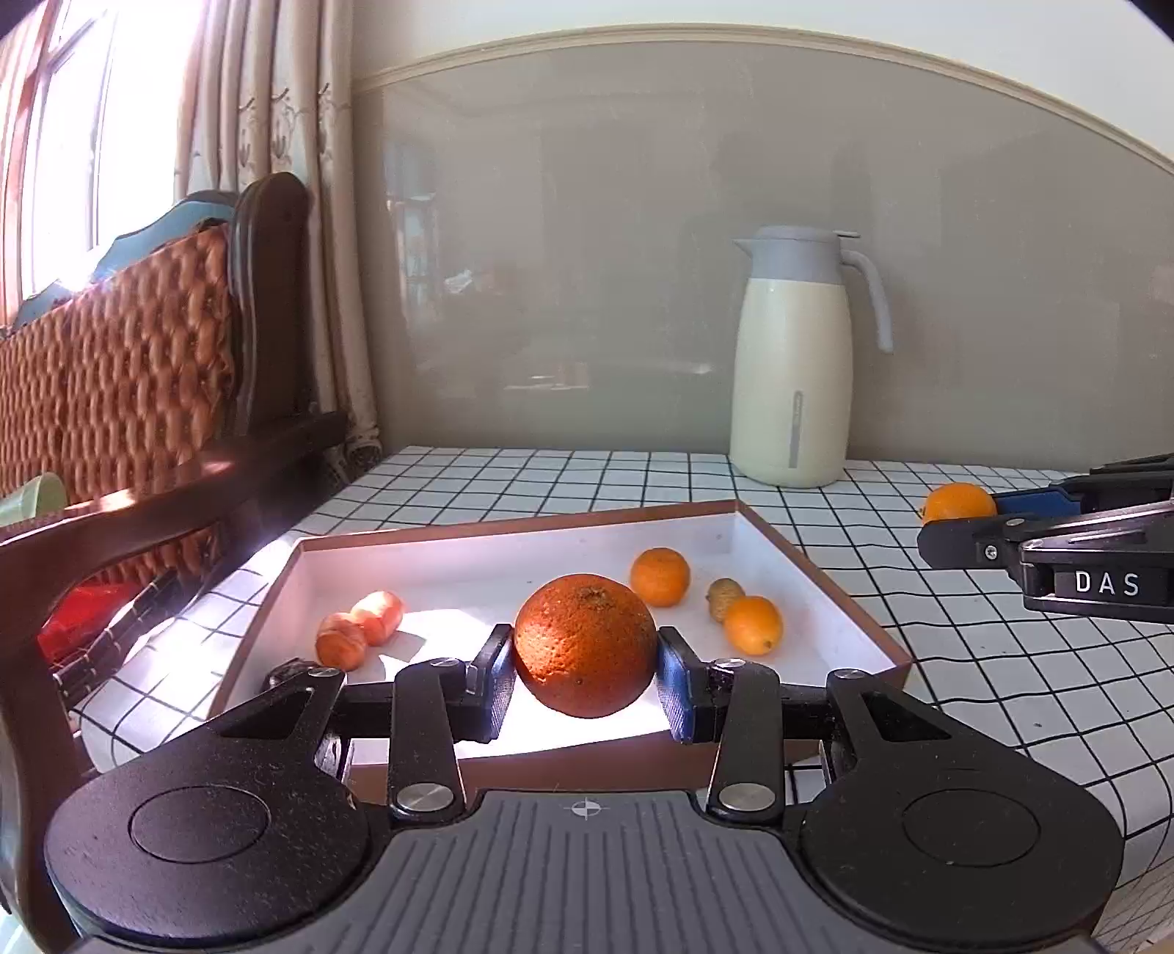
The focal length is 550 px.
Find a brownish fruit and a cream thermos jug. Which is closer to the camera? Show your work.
Brownish fruit: at (585, 634), depth ≈ 13.0 cm
Cream thermos jug: at (792, 365), depth ≈ 49.9 cm
Depths: 13.0 < 49.9
Closer: brownish fruit
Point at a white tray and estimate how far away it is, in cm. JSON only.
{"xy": [462, 581], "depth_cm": 38.1}
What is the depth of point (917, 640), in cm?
30.3
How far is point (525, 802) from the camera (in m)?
0.061
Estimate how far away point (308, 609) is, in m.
0.341
